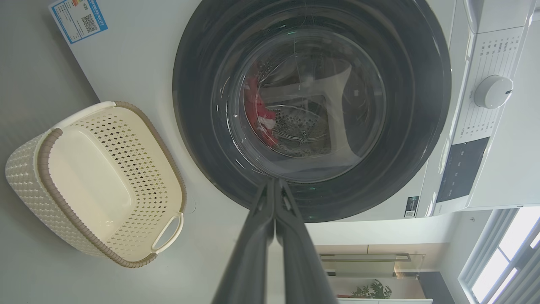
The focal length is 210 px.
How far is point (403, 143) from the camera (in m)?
0.341
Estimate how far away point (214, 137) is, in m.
0.387
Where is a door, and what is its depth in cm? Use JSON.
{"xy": [422, 85], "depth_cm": 28.7}
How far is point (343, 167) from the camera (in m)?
0.406
